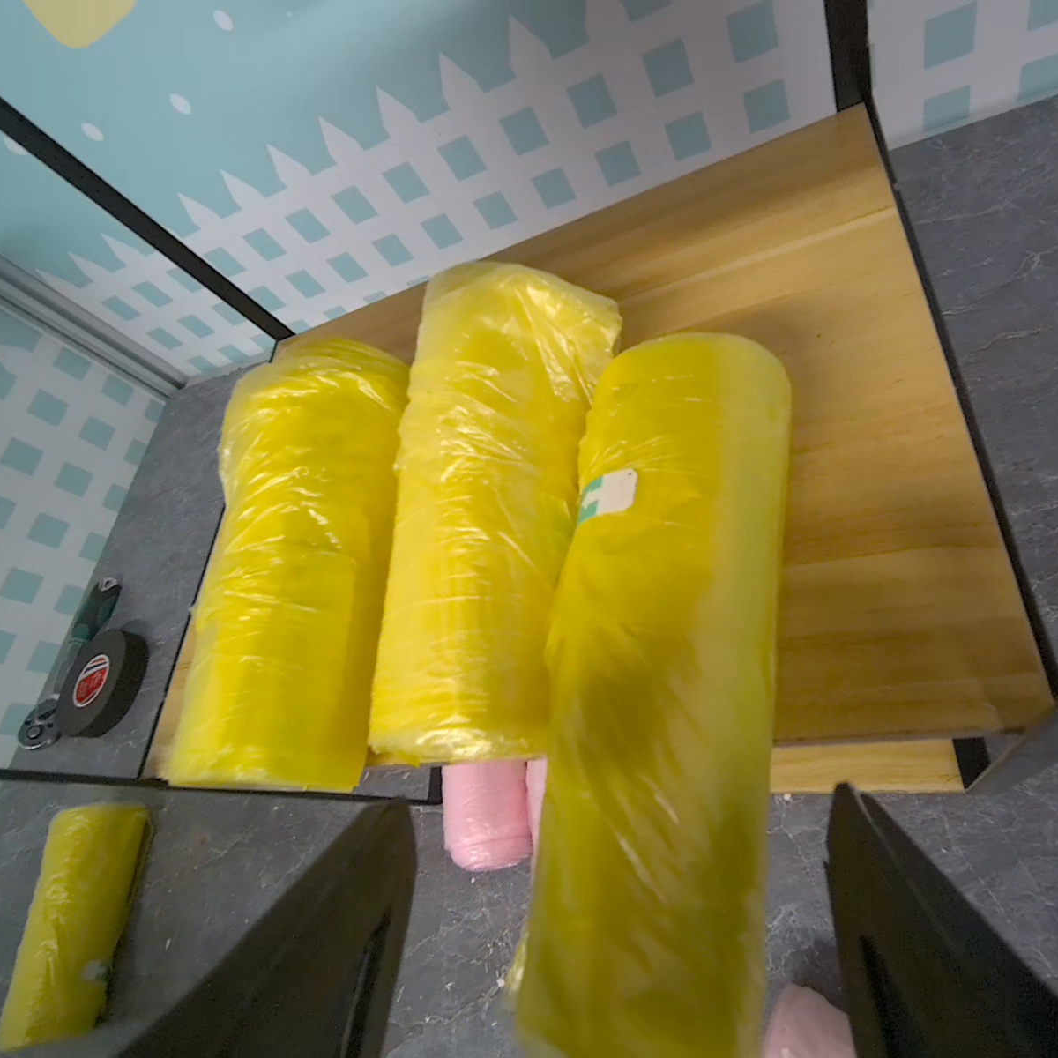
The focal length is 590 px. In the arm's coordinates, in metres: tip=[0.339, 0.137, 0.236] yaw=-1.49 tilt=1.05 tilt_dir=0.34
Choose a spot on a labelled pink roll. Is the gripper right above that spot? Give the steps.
Labelled pink roll: pixel (815, 1026)
Where the gripper would land: (626, 851)
Offset right in the picture ≈ -0.001 m
Offset up in the picture ≈ -0.047 m
Picture right, in the arm's axes = (cos(yaw), sin(yaw)) = (cos(-1.49), sin(-1.49)) = (0.081, -0.997)
Picture up, in the arm's axes = (-sin(yaw), cos(yaw)) = (0.997, 0.081)
Move = offset right × picture right + offset up × picture up = -0.001 × (0.081, -0.997) + (-0.047) × (0.997, 0.081) = (-0.047, -0.003) m
New position = tip + move = (0.339, 0.137) + (-0.047, -0.003) = (0.292, 0.134) m
Distance to move = √((-0.047)² + (-0.003)²) = 0.047 m
Lined up (within 0.02 m)? 0.047 ≥ 0.02, so no
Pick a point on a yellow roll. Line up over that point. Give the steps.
Yellow roll: pixel (644, 949)
Where the gripper would land: (626, 851)
Offset right in the picture ≈ 0.002 m
Offset up in the picture ≈ -0.012 m
Picture right, in the arm's axes = (cos(yaw), sin(yaw)) = (cos(-1.49), sin(-1.49)) = (0.081, -0.997)
Picture up, in the arm's axes = (-sin(yaw), cos(yaw)) = (0.997, 0.081)
Move = offset right × picture right + offset up × picture up = 0.002 × (0.081, -0.997) + (-0.012) × (0.997, 0.081) = (-0.012, -0.003) m
New position = tip + move = (0.339, 0.137) + (-0.012, -0.003) = (0.327, 0.134) m
Distance to move = √((-0.012)² + (-0.003)²) = 0.012 m
Lined up before moving (within 0.02 m)? 0.012 < 0.02, so yes
